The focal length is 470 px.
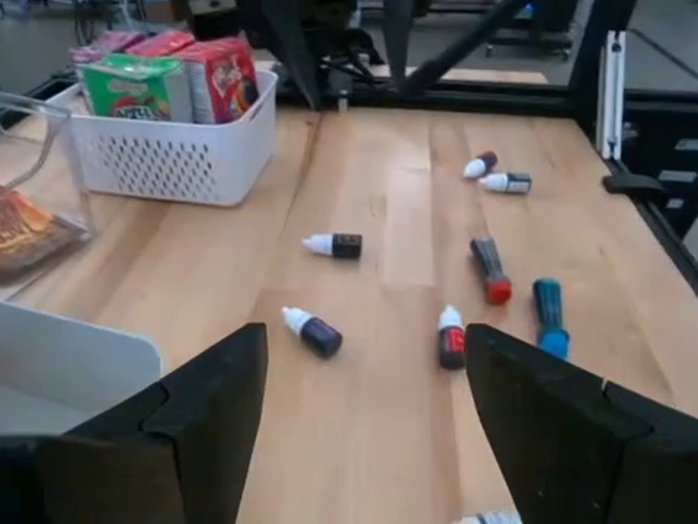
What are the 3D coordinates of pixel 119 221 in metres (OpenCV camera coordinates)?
(-0.212, -0.037, 0.426)

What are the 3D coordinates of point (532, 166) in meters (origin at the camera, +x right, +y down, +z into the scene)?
(0.203, -0.105, 0.531)

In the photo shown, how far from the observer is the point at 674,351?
1.083 ft

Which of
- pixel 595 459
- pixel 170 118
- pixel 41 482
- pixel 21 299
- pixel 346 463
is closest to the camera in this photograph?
pixel 41 482

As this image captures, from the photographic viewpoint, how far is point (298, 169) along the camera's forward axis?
51.0cm

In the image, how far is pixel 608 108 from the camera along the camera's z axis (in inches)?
22.17

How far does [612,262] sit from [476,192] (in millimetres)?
141

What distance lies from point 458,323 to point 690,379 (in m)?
0.151

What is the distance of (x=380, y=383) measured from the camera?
0.982 feet

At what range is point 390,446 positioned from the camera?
267 mm

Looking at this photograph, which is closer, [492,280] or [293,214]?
[492,280]

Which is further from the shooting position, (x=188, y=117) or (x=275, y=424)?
(x=188, y=117)

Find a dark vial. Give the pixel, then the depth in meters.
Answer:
[311, 334], 0.309 meters

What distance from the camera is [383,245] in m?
0.411

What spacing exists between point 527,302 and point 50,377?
1.062ft

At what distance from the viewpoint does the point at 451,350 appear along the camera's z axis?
0.303 m

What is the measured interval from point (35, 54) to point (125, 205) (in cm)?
362.9

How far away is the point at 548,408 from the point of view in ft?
0.245
